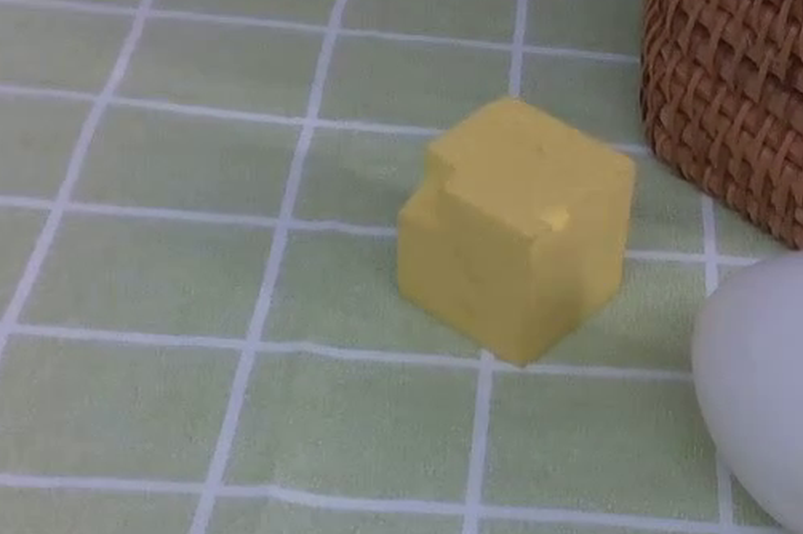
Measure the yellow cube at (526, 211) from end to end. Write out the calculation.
Physical size: about 4.6 cm
Opposite edges: (463, 334), (570, 126)
Apparent size = sqrt((570 - 463)^2 + (334 - 126)^2) = 234 px
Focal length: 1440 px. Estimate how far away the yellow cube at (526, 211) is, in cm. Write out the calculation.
Distance = focal length * physical size / apparent size = 1440 * 4.6 / 234 = 28.3 cm
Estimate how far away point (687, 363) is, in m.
0.29
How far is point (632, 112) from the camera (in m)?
0.35
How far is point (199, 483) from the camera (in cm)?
26.1
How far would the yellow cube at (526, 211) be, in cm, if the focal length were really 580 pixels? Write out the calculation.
Distance = focal length * physical size / apparent size = 580 * 4.6 / 234 = 11.4 cm
